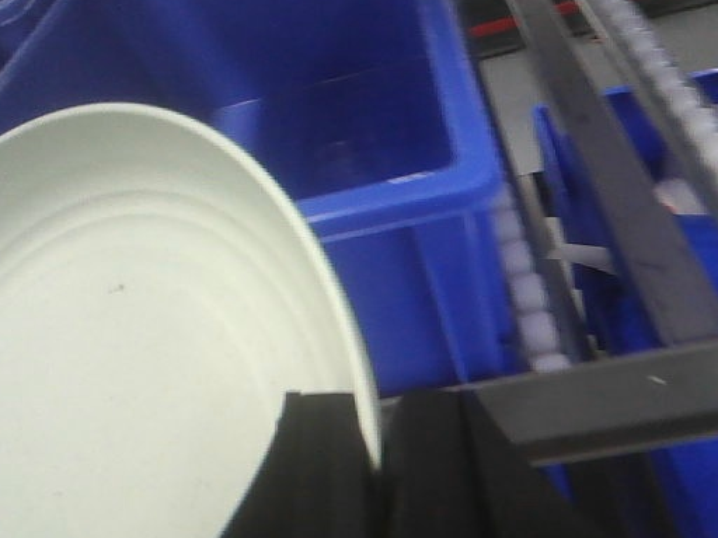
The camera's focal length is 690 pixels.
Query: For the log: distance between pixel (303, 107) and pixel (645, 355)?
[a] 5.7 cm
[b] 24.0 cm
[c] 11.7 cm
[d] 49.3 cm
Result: [d] 49.3 cm
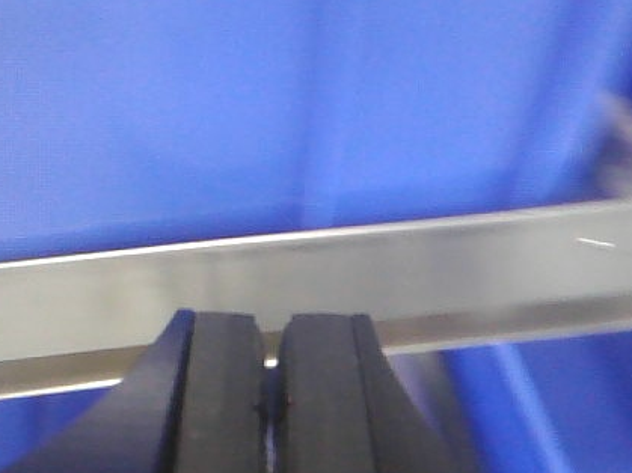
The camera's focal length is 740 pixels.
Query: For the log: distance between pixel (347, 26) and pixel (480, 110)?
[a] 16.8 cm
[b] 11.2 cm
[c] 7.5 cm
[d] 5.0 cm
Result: [c] 7.5 cm
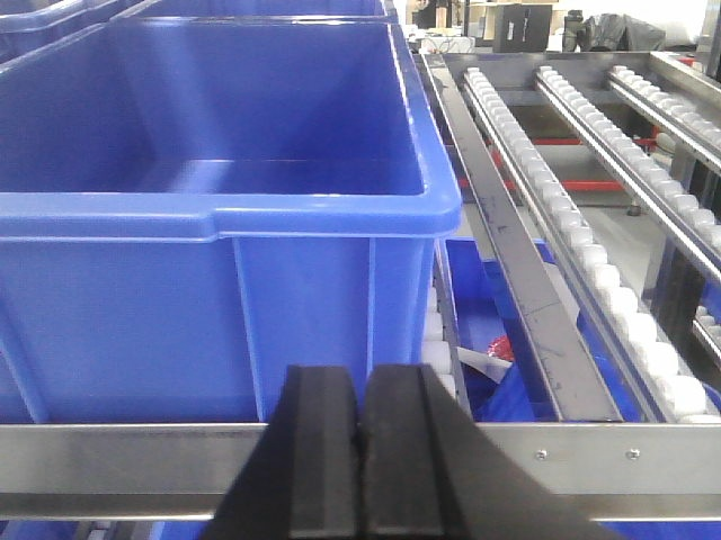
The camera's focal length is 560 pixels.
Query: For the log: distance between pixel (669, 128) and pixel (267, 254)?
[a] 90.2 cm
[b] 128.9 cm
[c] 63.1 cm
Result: [a] 90.2 cm
